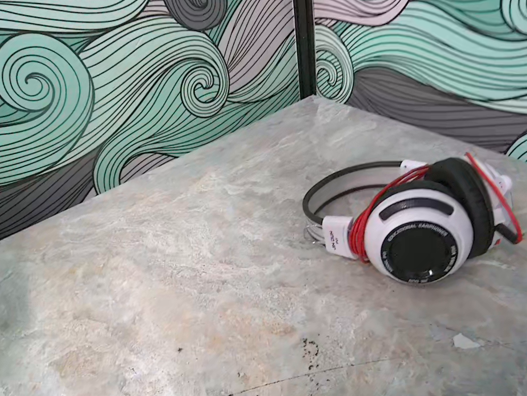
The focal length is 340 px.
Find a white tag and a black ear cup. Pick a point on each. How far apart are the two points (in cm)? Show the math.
White tag: at (335, 223), depth ≈ 37.8 cm
Black ear cup: at (450, 172), depth ≈ 35.0 cm
Difference in the image plane ≈ 12.0 cm
Depth difference = 37.8 - 35.0 = 2.8 cm
Distance = sqrt(difference in the image plane^2 + depth difference^2) = sqrt(12.0^2 + 2.8^2) = 12.3 cm
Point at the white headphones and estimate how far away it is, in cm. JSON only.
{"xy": [436, 216], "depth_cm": 31.3}
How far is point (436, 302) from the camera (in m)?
0.35
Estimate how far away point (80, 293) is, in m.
0.45
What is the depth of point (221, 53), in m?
0.71
